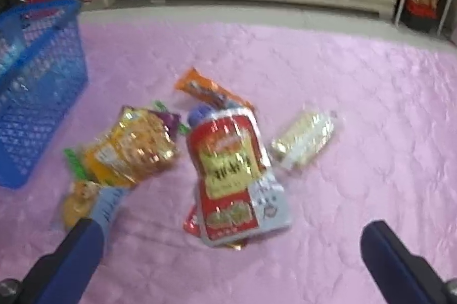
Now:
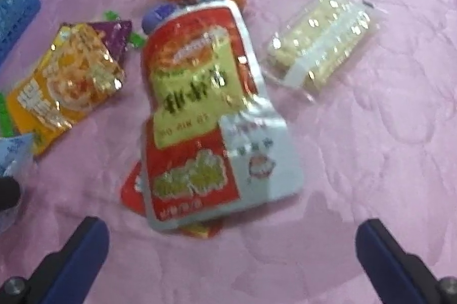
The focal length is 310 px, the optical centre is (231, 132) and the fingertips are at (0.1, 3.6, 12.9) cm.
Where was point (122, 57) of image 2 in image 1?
[175, 139]
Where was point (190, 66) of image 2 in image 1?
[227, 152]
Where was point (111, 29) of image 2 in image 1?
[167, 119]
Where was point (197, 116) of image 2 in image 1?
[234, 182]
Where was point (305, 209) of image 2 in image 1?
[292, 235]
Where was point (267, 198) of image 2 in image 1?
[273, 228]
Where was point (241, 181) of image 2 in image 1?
[260, 218]
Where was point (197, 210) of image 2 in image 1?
[234, 234]
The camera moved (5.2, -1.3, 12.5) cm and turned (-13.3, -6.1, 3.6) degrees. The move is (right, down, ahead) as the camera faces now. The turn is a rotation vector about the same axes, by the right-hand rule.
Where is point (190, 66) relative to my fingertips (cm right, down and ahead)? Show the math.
Match in image 1: (227, 152)
Lens distortion: small
With the camera's turn undone = (227, 152) rotated by (13.3, 6.1, -3.6) degrees = (259, 79)
Shift in x = 259 − 190 = 69 px
Pixels from centre = 259 − 231 = 28 px
Depth = (focal length × move right − pixels from centre × move ahead) / shift = (310 × 5.2 − 28 × 12.5) / 69 = (1612 − 350) / 69 = 1262 / 69 = 18.3 cm
Right of the camera = (x − centre x) × depth / focal length = (190 − 231) × 18.3 / 310 = -2.4 cm
Down from the camera = (y − centre y) × depth / focal length = (66 − 132) × 18.3 / 310 = -3.9 cm
Offset = (right, down, depth) − fingertips = (-2.4, -3.9, 18.3) − (0.1, 3.6, 12.9) = (-2.5, -7.5, 5.4) cm
Is that point where the fingertips would close? no
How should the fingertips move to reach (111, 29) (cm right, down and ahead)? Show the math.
Match in image 1: (167, 119)
Lens distortion: too large to triangulate
Estimated depth ≈ 21.7 cm
Right of the camera ≈ -9.3 cm
Down from the camera ≈ -8.0 cm
Offset = (right, down, depth) − fingertips = (-9.3, -8.0, 21.7) − (0.1, 3.6, 12.9) = (-9.4, -11.6, 8.8) cm
Is that point where the fingertips would close? no
